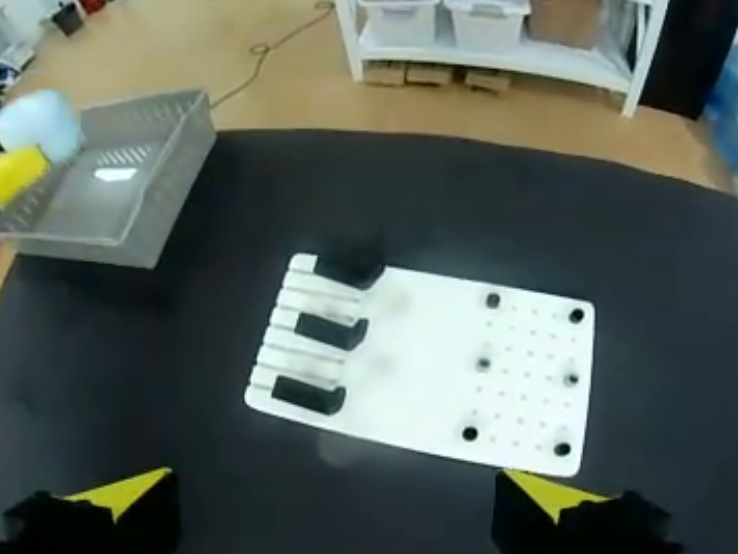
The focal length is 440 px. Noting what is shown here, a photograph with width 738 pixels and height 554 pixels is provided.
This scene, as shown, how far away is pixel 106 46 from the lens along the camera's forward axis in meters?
2.468

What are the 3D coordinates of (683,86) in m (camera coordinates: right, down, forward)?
(1.267, -0.813, 1.316)

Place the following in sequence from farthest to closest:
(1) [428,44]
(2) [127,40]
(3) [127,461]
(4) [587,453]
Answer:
(2) [127,40]
(1) [428,44]
(3) [127,461]
(4) [587,453]

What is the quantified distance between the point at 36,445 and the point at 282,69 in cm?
188.6

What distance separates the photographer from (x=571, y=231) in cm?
41.5

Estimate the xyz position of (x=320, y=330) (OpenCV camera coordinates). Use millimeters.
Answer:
(-41, 45, 368)

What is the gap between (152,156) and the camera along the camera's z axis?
1.856 feet

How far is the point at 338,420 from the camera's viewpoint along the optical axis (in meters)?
0.352

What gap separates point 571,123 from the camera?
1.481m

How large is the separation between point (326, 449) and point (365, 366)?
0.079 meters

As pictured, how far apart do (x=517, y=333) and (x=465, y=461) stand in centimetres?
12.0

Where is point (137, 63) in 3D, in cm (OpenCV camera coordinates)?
(-138.6, -135.8, 219.7)

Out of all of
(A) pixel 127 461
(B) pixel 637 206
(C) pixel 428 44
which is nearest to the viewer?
(A) pixel 127 461

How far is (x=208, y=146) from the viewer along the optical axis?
536mm

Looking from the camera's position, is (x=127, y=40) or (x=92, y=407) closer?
(x=92, y=407)

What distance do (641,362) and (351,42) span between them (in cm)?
162.3

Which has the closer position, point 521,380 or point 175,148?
point 521,380

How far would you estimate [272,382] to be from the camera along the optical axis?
37.5 cm

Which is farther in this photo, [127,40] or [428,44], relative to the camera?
[127,40]

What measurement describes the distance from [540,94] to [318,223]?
1.506 metres

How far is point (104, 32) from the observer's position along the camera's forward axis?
2.639 m

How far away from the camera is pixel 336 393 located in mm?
330

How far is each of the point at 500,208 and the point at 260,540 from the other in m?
0.391
